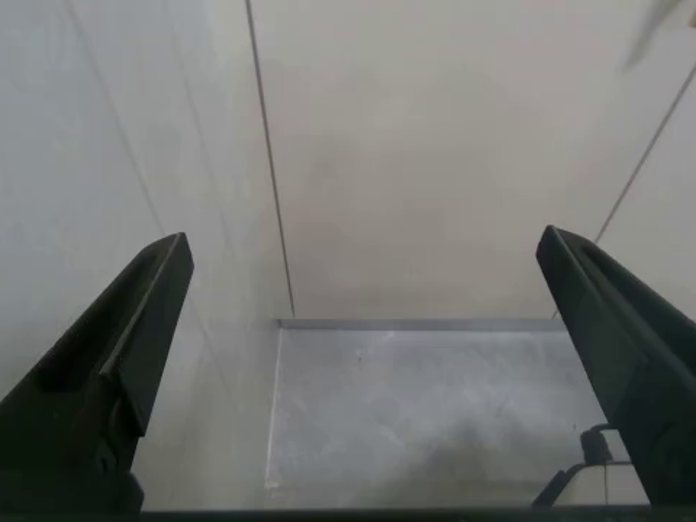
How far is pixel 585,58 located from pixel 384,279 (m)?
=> 0.340 meters
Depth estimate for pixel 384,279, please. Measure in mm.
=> 641 millimeters
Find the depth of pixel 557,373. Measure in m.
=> 0.774 meters
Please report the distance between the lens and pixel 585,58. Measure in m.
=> 0.411 meters
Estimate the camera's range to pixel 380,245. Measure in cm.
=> 58.9 centimeters
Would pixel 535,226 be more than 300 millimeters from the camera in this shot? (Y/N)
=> Y
